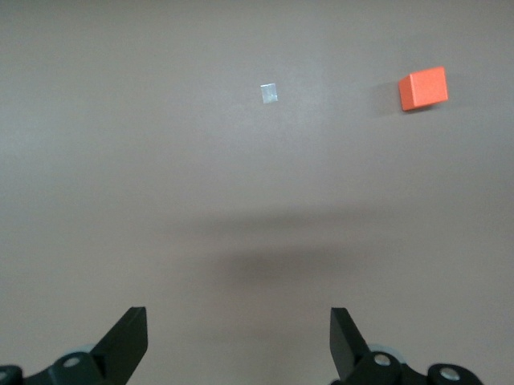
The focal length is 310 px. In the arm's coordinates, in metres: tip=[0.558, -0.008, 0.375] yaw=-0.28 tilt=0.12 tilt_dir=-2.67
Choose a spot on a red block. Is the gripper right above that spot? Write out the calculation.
Red block: at (423, 88)
Going straight down, the gripper lands at: (272, 195)
Offset right in the picture ≈ 0.228 m
Offset up in the picture ≈ 0.163 m
Picture right, in the arm's axes = (cos(yaw), sin(yaw)) = (cos(-0.28), sin(-0.28)) = (0.961, -0.276)
Picture up, in the arm's axes = (-sin(yaw), cos(yaw)) = (0.276, 0.961)
Move = offset right × picture right + offset up × picture up = 0.228 × (0.961, -0.276) + 0.163 × (0.276, 0.961) = (0.264, 0.094) m
New position = tip + move = (0.558, -0.008) + (0.264, 0.094) = (0.822, 0.086) m
Length of the move = √(0.264² + 0.094²) = 0.280 m
Lined up (within 0.02 m)? 0.280 ≥ 0.02, so no
